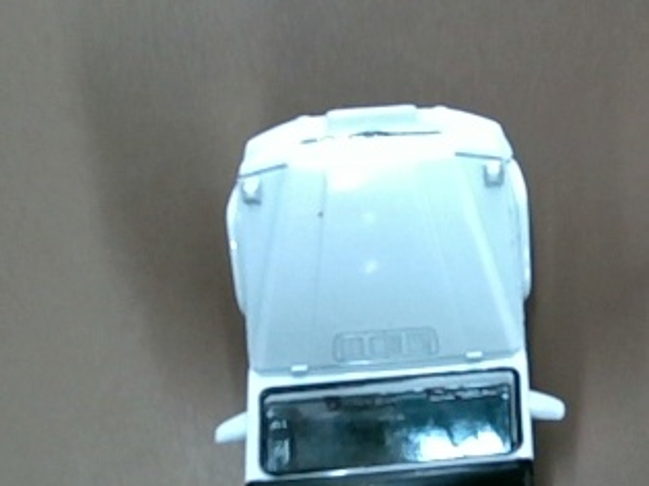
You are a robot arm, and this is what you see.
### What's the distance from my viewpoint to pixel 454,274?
12.4 centimetres

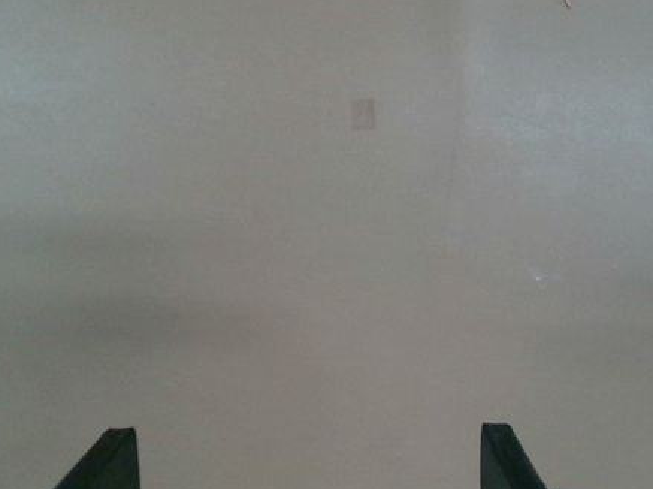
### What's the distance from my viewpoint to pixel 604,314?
59.3 centimetres

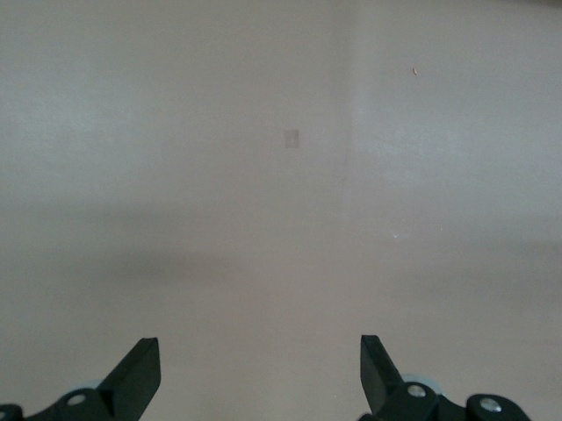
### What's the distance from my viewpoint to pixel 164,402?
61.7 centimetres

